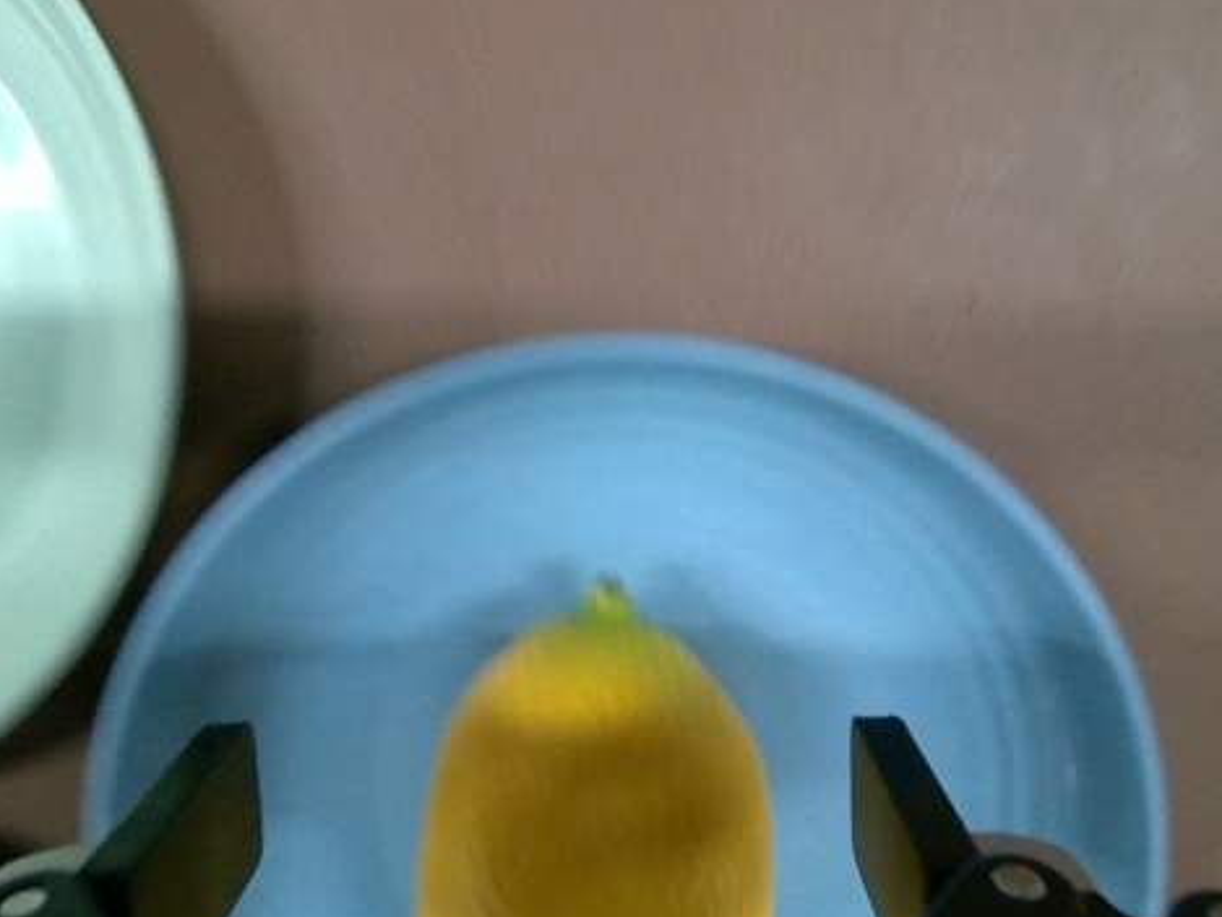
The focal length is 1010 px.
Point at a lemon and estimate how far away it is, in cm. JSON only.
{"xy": [592, 803], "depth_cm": 15.6}
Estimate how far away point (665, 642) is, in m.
0.182
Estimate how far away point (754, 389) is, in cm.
19.2
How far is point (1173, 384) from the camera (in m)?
0.204
